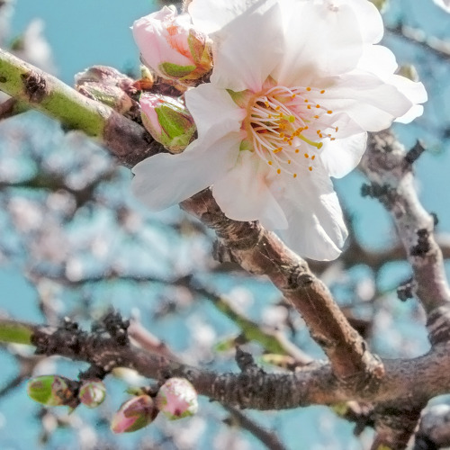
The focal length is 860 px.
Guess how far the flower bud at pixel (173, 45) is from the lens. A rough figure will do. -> 13 cm
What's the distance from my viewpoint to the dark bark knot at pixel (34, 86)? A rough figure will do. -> 13 cm
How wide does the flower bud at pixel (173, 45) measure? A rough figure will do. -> 1 cm
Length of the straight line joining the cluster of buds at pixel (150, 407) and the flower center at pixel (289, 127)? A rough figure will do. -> 7 cm
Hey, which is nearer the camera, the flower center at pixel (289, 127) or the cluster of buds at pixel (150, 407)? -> the flower center
